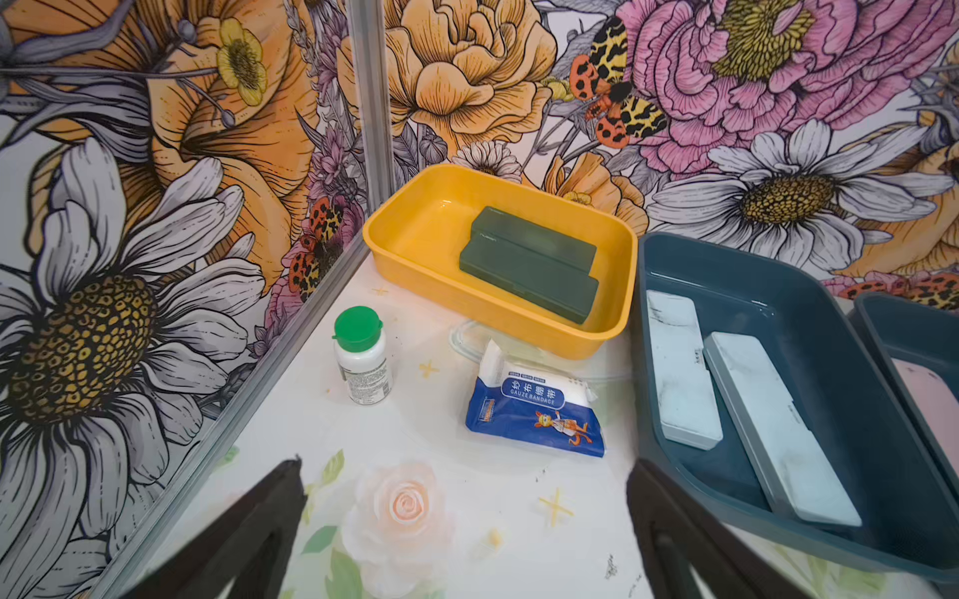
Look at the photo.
**Should the TCP slide left or right to align with the green cap located at (358, 328)?**
left

**Robot, is the blue gauze bandage packet located at (537, 409) under 54 centimetres from your finger tips?**
yes

**How far does the hand need to go straight ahead to be even with the green cap located at (358, 328)? Report lengths in cm. A rough figure will do. Say it as you would aloud.**
nineteen centimetres

